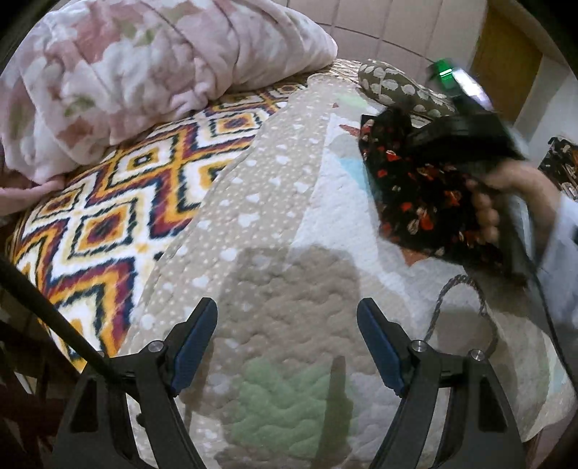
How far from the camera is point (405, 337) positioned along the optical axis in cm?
7.4

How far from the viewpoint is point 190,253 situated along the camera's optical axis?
0.16m

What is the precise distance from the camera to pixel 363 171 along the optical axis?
0.832 ft

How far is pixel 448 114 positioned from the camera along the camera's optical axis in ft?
1.37

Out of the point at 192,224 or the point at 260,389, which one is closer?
the point at 260,389

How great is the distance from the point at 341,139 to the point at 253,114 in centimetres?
14.9

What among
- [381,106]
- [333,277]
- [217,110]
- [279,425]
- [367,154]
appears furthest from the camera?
[381,106]

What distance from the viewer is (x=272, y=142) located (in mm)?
261

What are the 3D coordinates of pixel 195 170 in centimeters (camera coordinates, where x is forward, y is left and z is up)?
(22.6, 10.3, 8.0)

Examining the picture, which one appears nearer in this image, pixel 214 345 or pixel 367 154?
pixel 214 345

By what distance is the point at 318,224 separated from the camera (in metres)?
0.20

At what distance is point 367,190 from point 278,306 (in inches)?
6.52

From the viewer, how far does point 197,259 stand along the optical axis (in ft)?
0.52

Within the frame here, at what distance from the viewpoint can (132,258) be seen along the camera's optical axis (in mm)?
156

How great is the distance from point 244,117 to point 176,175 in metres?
0.16

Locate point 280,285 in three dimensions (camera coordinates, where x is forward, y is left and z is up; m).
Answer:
(0.157, 0.005, -0.032)

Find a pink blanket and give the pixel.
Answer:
[137,62]

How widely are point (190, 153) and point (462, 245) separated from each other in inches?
12.62
